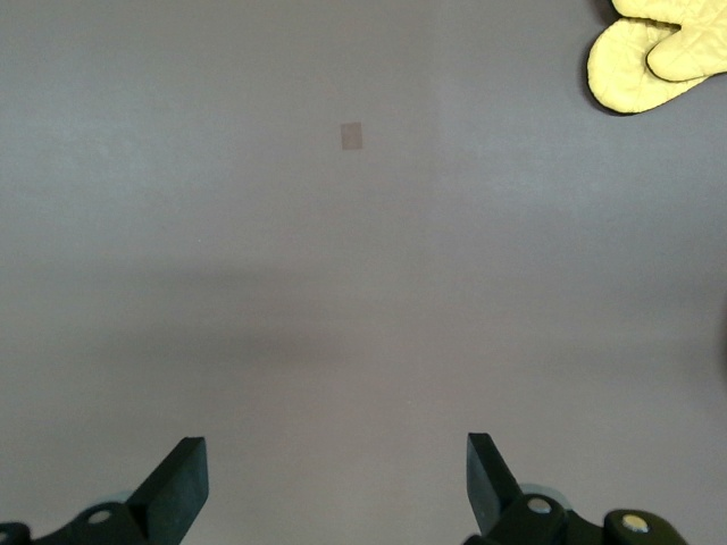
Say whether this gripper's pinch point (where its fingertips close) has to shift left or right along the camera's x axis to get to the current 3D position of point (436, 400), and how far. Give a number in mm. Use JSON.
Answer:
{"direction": "right", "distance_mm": 98}

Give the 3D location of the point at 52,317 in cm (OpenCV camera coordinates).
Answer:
(-40.1, 5.1, 55.6)

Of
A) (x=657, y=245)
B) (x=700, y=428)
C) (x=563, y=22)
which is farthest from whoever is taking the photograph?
(x=700, y=428)

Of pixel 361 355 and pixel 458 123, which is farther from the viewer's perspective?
pixel 361 355

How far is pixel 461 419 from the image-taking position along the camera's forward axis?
1.828 feet

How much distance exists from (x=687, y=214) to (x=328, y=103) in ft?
1.43

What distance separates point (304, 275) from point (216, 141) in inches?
7.41

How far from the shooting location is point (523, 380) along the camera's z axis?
0.55 meters

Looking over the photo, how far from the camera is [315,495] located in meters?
0.58

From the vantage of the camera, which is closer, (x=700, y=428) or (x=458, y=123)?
(x=458, y=123)

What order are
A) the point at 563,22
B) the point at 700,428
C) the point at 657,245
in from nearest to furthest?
the point at 563,22
the point at 657,245
the point at 700,428

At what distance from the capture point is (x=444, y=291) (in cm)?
53.2

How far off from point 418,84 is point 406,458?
0.46 metres

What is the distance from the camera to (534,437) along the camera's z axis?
21.95 inches

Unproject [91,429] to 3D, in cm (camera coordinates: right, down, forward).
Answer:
(-36.6, 20.2, 57.9)

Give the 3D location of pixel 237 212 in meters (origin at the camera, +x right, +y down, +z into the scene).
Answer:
(-0.154, -0.077, 0.526)

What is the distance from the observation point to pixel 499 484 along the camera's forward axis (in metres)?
0.12

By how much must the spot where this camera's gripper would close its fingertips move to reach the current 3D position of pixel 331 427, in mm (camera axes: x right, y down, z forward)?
(-36, 131, 401)

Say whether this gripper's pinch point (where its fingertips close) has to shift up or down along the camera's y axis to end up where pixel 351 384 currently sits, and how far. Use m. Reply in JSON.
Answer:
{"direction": "down", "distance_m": 0.072}

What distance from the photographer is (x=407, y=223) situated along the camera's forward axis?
52.0cm

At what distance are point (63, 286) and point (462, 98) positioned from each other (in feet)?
1.77

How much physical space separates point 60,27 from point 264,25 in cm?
23.5

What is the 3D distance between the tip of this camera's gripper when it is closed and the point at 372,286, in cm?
37.3

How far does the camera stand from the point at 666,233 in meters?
0.51

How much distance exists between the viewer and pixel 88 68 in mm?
507

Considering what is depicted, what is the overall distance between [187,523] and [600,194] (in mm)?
524

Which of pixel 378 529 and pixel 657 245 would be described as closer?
pixel 657 245
